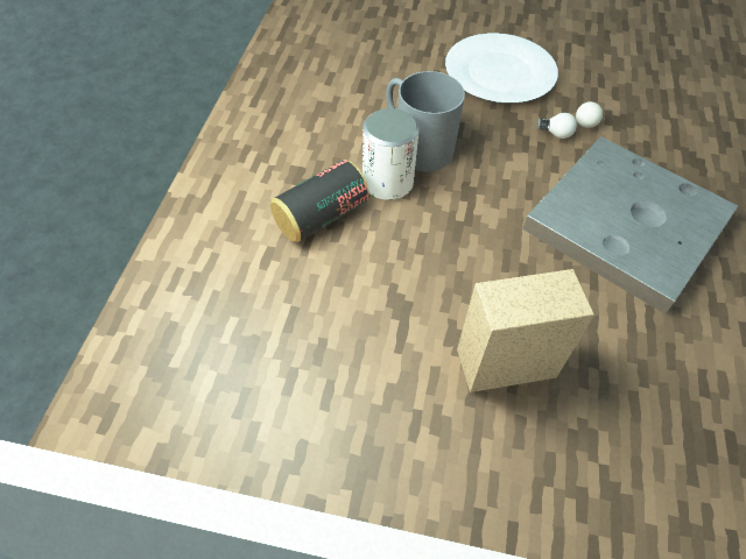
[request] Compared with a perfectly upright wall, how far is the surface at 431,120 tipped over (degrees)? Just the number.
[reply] 0
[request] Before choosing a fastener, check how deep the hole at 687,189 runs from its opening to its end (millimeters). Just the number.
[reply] 14
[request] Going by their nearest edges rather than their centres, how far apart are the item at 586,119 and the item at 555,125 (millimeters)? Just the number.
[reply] 12
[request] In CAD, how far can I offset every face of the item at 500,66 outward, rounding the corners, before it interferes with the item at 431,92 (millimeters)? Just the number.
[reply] 99
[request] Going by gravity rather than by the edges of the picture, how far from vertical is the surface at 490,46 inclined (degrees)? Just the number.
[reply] 72
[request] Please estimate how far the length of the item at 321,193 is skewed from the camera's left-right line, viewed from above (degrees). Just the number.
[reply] 39
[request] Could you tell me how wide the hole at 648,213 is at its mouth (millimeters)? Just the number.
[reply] 47
